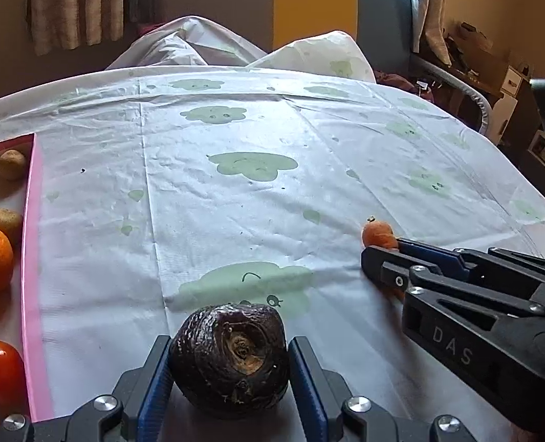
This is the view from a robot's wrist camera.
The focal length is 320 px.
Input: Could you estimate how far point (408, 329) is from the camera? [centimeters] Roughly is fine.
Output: About 11 cm
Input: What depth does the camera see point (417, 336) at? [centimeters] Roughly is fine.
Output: About 11 cm
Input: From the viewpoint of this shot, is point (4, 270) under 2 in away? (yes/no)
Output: No
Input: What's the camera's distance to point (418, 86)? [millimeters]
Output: About 1167 mm
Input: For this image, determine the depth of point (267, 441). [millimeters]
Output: About 101 mm
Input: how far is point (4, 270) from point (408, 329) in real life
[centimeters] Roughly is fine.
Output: About 19 cm
